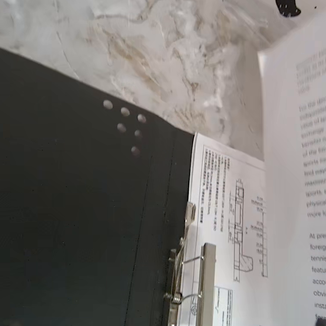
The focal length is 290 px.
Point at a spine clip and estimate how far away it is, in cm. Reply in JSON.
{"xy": [203, 297], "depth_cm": 20.1}
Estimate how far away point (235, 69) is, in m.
0.338
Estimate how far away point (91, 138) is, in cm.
22.4
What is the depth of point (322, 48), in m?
0.193
